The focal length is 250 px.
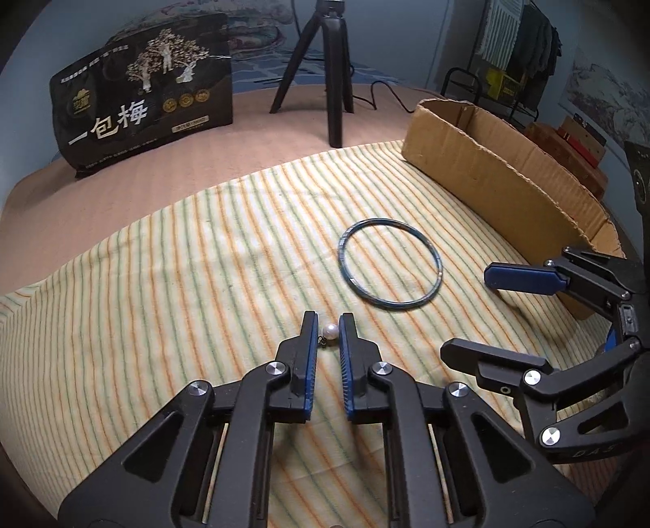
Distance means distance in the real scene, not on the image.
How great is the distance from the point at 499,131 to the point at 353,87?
28.9 centimetres

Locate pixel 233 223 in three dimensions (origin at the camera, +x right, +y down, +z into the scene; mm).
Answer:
(-61, -21, 157)

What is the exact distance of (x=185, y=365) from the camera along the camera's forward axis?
0.10 metres

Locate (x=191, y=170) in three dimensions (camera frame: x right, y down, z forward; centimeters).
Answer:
(-12.4, -7.8, 19.6)

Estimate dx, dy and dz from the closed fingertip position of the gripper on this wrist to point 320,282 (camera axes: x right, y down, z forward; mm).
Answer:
(-3, -20, 7)

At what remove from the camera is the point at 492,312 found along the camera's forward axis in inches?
5.29

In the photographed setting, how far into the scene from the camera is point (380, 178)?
20.5 cm

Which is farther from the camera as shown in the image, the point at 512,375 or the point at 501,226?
the point at 501,226

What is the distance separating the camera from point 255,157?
0.702 ft

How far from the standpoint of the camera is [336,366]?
0.361ft

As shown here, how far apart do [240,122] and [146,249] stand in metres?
0.21

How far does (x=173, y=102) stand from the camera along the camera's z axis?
0.657 ft

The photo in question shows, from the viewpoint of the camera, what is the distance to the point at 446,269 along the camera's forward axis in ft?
0.50

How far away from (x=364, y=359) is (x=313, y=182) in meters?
0.14

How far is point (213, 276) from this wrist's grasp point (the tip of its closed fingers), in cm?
6.7

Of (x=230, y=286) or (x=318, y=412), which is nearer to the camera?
(x=318, y=412)

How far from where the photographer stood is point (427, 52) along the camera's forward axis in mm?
1360

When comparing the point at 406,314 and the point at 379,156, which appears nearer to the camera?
the point at 406,314

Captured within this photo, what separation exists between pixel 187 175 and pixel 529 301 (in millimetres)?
303

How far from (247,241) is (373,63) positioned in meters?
1.84

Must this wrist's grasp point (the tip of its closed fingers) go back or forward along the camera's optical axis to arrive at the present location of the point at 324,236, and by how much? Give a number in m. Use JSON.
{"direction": "forward", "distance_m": 0.028}

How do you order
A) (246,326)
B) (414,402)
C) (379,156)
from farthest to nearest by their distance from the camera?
(379,156) → (246,326) → (414,402)

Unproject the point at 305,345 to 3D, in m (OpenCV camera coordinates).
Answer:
(-0.008, 0.035, 0.094)

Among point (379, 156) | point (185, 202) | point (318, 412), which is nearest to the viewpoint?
point (318, 412)

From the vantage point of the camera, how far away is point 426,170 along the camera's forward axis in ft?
0.71

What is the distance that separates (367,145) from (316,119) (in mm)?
96

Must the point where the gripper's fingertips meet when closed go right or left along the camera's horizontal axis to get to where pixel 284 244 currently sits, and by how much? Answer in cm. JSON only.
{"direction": "left", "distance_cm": 2.5}
